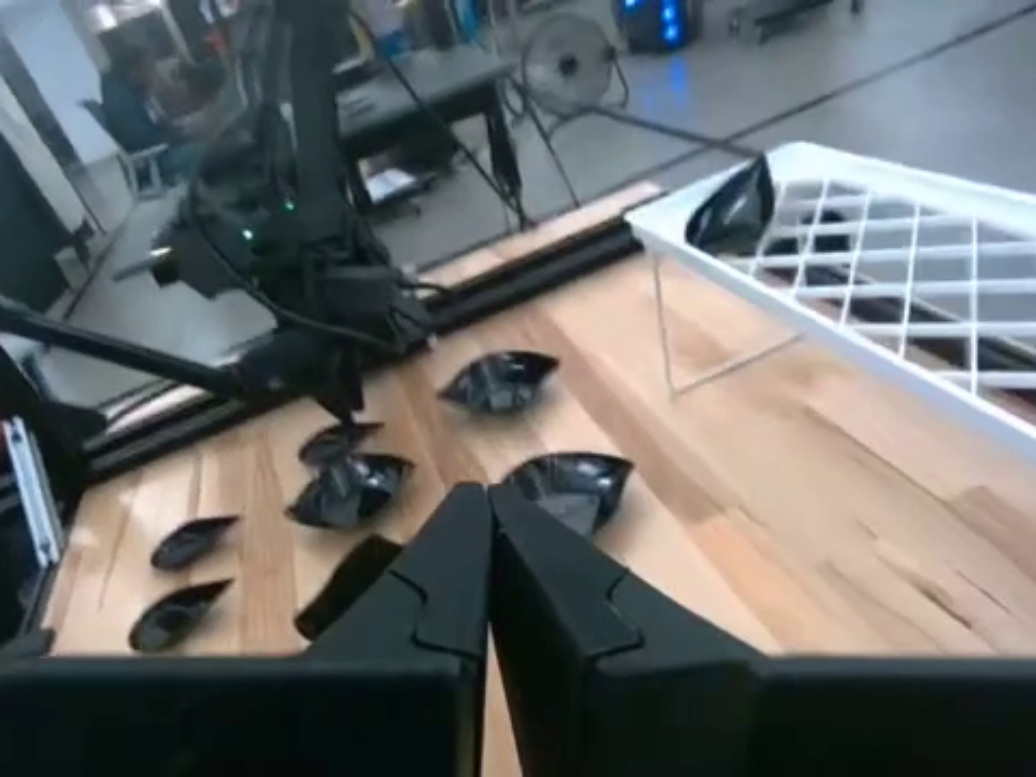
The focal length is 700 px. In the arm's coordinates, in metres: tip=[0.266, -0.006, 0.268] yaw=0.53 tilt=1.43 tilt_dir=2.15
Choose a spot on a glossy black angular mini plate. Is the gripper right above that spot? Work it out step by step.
Glossy black angular mini plate: at (570, 484)
Going straight down, the gripper lands: below the image
Error right in the image ≈ 0.016 m
Error up in the image ≈ 0.318 m
Image right, in the arm's axes = (cos(yaw), sin(yaw)) = (cos(0.53), sin(0.53)) = (0.863, 0.506)
Image up, in the arm's axes = (-sin(yaw), cos(yaw)) = (-0.506, 0.863)
Move = error right · image right + error up · image up = 0.016 · (0.863, 0.506) + 0.318 · (-0.506, 0.863) = (-0.147, 0.283) m
Goal = tip + move = (0.266, -0.006) + (-0.147, 0.283) = (0.119, 0.277) m
Length of the move = √((-0.147)² + 0.283²) = 0.319 m
Lined up (within 0.02 m)? 0.319 ≥ 0.02, so no
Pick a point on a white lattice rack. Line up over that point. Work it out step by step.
White lattice rack: at (842, 257)
Going straight down, the gripper lands: below the image
Error right in the image ≈ 0.191 m
Error up in the image ≈ 0.280 m
Image right, in the arm's axes = (cos(yaw), sin(yaw)) = (cos(0.53), sin(0.53)) = (0.863, 0.506)
Image up, in the arm's axes = (-sin(yaw), cos(yaw)) = (-0.506, 0.863)
Move = error right · image right + error up · image up = 0.191 · (0.863, 0.506) + 0.280 · (-0.506, 0.863) = (0.023, 0.338) m
Goal = tip + move = (0.266, -0.006) + (0.023, 0.338) = (0.289, 0.332) m
Length of the move = √(0.023² + 0.338²) = 0.339 m
Lined up already (within 0.02 m)? 0.339 ≥ 0.02, so no
